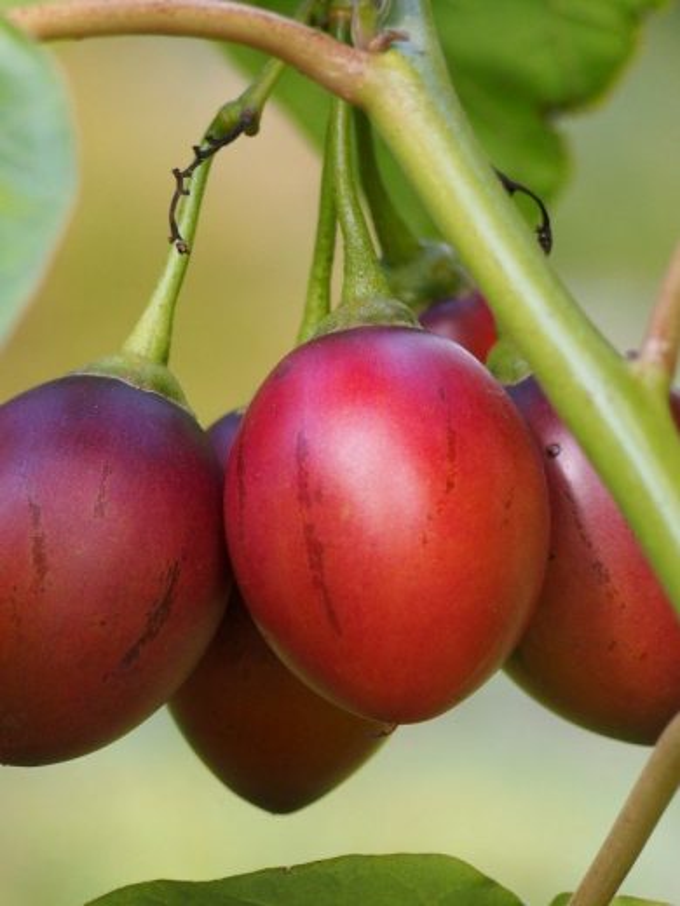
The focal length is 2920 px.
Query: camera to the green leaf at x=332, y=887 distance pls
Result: 0.465 m.
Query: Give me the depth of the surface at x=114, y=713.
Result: 0.406 m.
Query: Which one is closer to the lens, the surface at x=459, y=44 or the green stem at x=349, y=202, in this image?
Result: The green stem at x=349, y=202.
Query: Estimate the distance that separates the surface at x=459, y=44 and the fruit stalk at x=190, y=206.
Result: 0.128 m.
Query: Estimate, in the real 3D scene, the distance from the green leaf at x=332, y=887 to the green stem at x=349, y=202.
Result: 0.110 m.
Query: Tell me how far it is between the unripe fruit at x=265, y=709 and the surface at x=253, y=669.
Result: 0.007 m.
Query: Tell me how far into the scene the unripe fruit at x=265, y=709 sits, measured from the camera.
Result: 0.437 m.
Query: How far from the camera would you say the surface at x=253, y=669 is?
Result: 0.434 m.
